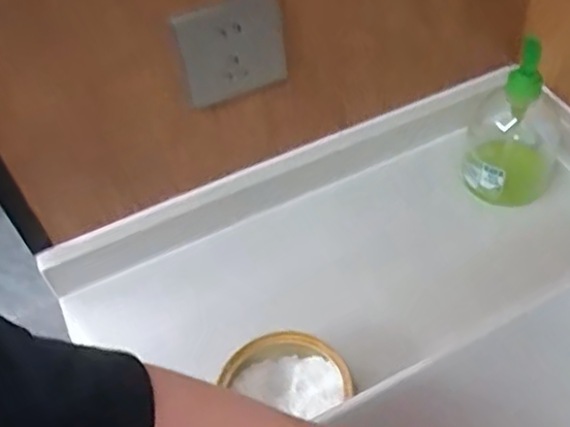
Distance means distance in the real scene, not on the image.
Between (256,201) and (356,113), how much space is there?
0.136 metres

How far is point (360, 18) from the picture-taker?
1.924ft

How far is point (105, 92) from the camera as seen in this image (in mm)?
552

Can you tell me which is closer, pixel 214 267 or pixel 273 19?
pixel 273 19

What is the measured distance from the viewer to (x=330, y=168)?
65.1 centimetres

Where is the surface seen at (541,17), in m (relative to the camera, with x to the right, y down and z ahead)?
(0.254, -0.194, 0.643)

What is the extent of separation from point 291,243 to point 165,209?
0.411ft

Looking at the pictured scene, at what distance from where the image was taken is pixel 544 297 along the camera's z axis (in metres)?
0.405

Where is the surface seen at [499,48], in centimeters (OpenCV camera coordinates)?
(21.9, -16.8, 66.6)

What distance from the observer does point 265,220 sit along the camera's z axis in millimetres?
646

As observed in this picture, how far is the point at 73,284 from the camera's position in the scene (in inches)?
24.08

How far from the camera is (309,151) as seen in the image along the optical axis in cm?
63.5

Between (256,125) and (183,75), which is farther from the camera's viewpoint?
(256,125)

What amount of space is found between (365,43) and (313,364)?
0.297 m

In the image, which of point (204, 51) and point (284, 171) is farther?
point (284, 171)

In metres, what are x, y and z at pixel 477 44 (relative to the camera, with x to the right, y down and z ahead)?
(0.193, -0.169, 0.654)

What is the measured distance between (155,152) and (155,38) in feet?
0.559

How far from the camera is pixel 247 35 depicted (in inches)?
20.34

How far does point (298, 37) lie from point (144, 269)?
10.12 inches

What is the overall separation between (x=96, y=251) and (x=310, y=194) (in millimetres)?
208

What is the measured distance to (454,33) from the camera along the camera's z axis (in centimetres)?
63.6
